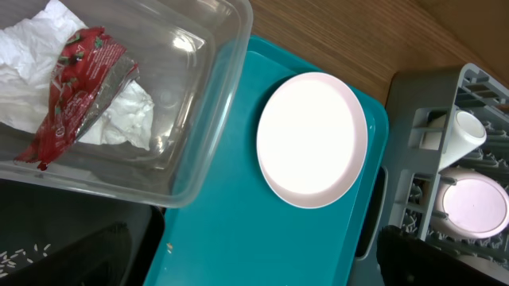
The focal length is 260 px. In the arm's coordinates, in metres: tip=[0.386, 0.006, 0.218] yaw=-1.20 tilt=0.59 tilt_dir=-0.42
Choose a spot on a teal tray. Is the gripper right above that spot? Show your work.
Teal tray: pixel (248, 241)
Spot straight below the gripper: (187, 176)
Gap right in the image ≈ 0.098 m
Gap up in the image ≈ -0.111 m
Image right, in the arm's axes = (cos(yaw), sin(yaw)) = (cos(-1.20), sin(-1.20)) = (0.362, -0.932)
Image up, in the arm's axes = (-sin(yaw), cos(yaw)) = (0.932, 0.362)
Move = gap right × image right + gap up × image up = 0.098 × (0.362, -0.932) + (-0.111) × (0.932, 0.362) = (-0.068, -0.132) m
New position = tip + move = (0.386, 0.006) + (-0.068, -0.132) = (0.318, -0.126) m
Length of the move = √((-0.068)² + (-0.132)²) = 0.148 m
Lined up (within 0.02 m)? 0.148 ≥ 0.02, so no
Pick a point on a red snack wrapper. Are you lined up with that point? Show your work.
Red snack wrapper: pixel (94, 71)
Spot straight below the gripper: (187, 176)
Gap right in the image ≈ -0.068 m
Gap up in the image ≈ 0.087 m
Image right, in the arm's axes = (cos(yaw), sin(yaw)) = (cos(-1.20), sin(-1.20)) = (0.362, -0.932)
Image up, in the arm's axes = (-sin(yaw), cos(yaw)) = (0.932, 0.362)
Move = gap right × image right + gap up × image up = -0.068 × (0.362, -0.932) + 0.087 × (0.932, 0.362) = (0.056, 0.095) m
New position = tip + move = (0.386, 0.006) + (0.056, 0.095) = (0.442, 0.101) m
Length of the move = √(0.056² + 0.095²) = 0.110 m
Lined up (within 0.02 m)? 0.110 ≥ 0.02, so no
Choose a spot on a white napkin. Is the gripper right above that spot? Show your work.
White napkin: pixel (33, 40)
Spot straight below the gripper: (187, 176)
Gap right in the image ≈ -0.116 m
Gap up in the image ≈ 0.114 m
Image right, in the arm's axes = (cos(yaw), sin(yaw)) = (cos(-1.20), sin(-1.20)) = (0.362, -0.932)
Image up, in the arm's axes = (-sin(yaw), cos(yaw)) = (0.932, 0.362)
Move = gap right × image right + gap up × image up = -0.116 × (0.362, -0.932) + 0.114 × (0.932, 0.362) = (0.064, 0.149) m
New position = tip + move = (0.386, 0.006) + (0.064, 0.149) = (0.450, 0.155) m
Length of the move = √(0.064² + 0.149²) = 0.162 m
Lined up (within 0.02 m)? 0.162 ≥ 0.02, so no
